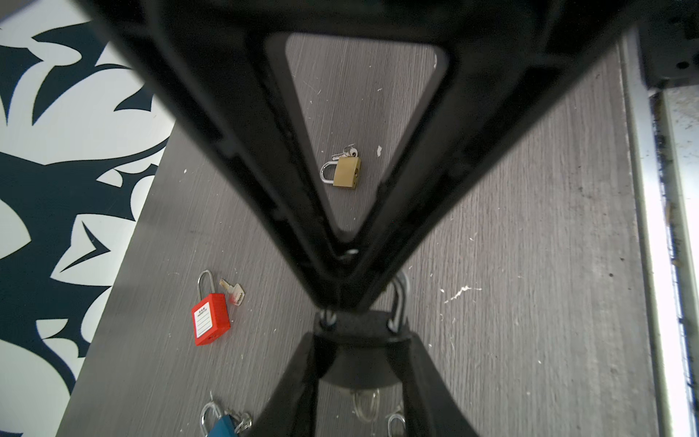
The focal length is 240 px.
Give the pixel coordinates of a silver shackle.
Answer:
[399, 299]

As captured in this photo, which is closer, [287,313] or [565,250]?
[565,250]

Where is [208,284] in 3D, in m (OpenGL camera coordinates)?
(-0.213, -0.101, -0.347)

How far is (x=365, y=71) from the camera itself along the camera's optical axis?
1.088 feet

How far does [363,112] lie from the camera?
31.3cm

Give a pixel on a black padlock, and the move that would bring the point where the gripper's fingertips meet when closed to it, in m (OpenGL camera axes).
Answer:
(359, 365), offset (0.001, 0.001, 0.011)

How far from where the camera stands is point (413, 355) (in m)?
0.08

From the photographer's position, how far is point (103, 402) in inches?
14.70

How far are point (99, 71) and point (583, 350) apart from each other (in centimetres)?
79.2

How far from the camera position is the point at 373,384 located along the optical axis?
87 millimetres

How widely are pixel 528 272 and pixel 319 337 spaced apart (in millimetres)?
185

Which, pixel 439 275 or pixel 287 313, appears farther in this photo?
pixel 287 313

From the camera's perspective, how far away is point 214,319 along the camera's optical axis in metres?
0.30

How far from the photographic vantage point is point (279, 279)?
11.65 inches

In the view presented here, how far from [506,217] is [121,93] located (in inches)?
27.86

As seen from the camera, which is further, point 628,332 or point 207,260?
point 207,260

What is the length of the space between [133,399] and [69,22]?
1.963 feet

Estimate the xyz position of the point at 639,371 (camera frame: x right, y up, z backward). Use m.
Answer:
(0.179, -0.098, -0.156)

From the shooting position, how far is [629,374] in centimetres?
15.7
